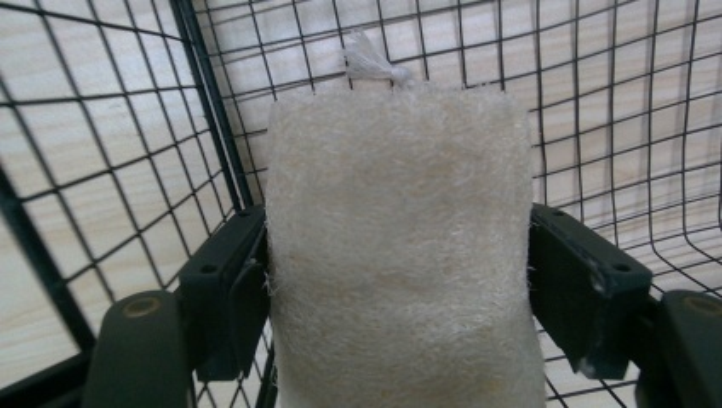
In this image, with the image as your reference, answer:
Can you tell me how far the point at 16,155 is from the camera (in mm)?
128

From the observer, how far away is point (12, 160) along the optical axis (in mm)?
128

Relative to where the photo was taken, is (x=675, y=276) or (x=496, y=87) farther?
(x=675, y=276)

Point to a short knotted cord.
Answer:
(370, 58)

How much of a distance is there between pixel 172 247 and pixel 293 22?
9.3cm

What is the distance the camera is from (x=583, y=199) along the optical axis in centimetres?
14.2

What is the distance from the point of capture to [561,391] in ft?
0.564

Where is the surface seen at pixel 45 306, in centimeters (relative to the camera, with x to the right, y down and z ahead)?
(-12.7, 4.1, 14.7)

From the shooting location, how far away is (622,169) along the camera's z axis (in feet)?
0.456

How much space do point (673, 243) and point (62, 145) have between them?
23.4 centimetres

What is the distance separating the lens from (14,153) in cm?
12.8

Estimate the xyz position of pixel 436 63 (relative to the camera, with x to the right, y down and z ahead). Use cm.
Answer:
(2.5, -4.7, 12.4)

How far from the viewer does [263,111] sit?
0.125 meters

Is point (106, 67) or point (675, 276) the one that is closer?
point (106, 67)

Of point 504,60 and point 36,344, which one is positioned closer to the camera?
point 504,60

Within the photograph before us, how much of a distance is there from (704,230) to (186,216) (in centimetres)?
20.3

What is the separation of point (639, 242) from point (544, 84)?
0.078 meters

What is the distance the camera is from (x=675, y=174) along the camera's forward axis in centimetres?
13.9
